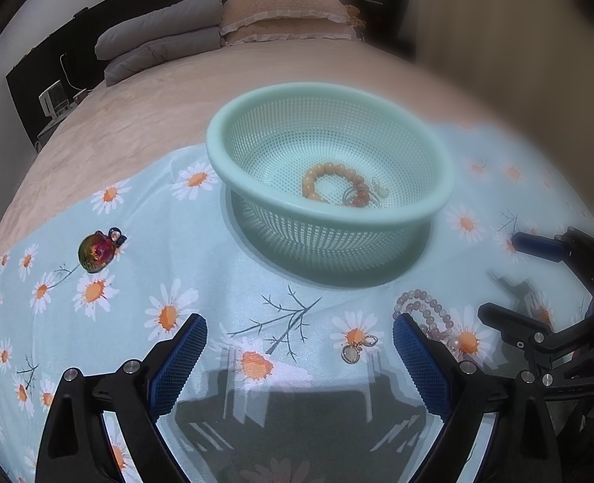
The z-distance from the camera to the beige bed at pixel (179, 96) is 42cm.
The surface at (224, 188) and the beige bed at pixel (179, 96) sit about 38cm from each other.
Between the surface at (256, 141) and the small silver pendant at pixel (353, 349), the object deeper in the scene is the surface at (256, 141).
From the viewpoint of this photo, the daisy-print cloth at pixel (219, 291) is 17cm away.
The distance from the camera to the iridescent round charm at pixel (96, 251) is 18cm.
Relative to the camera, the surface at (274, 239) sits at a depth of 20cm.
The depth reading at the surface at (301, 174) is 25cm.
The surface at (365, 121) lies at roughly 25cm from the camera.
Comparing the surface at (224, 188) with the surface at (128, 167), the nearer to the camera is the surface at (224, 188).
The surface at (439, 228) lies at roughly 22cm from the camera.
